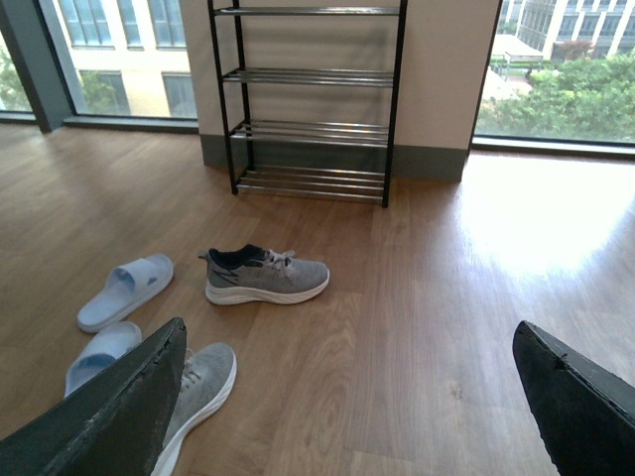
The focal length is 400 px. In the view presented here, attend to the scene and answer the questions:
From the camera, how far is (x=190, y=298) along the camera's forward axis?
2.782 feet

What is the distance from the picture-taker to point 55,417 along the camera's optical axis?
2.55 inches

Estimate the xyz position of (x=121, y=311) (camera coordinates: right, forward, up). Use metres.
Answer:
(-0.399, 0.799, -0.141)

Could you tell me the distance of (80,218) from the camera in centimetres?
114.3

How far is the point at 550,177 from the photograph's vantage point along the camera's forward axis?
1.392m

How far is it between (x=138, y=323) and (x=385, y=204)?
765 millimetres

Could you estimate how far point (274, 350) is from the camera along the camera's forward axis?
2.399 feet

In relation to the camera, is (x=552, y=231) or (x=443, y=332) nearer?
(x=443, y=332)

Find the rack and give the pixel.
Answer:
(309, 98)

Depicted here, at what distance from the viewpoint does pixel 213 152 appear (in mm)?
1498

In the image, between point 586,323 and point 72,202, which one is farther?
point 72,202

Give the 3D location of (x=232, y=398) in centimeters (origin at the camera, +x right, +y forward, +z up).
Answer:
(-14.0, 64.8, -25.6)

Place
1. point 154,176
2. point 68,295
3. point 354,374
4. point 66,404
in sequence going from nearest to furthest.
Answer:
point 66,404, point 354,374, point 68,295, point 154,176

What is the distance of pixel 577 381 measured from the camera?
77 mm

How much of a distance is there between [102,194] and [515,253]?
1.249 m

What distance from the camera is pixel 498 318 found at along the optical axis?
0.799 meters

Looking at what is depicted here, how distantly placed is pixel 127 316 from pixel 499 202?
1.093 metres

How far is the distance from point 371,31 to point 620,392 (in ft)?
4.197
